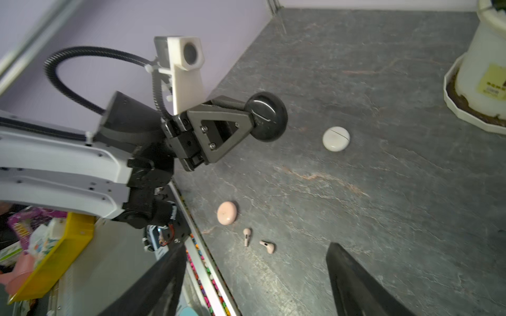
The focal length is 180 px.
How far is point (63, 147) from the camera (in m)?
0.232
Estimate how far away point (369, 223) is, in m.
0.288
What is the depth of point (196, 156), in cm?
20.6
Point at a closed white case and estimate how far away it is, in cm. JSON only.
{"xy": [336, 138], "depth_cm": 35.1}
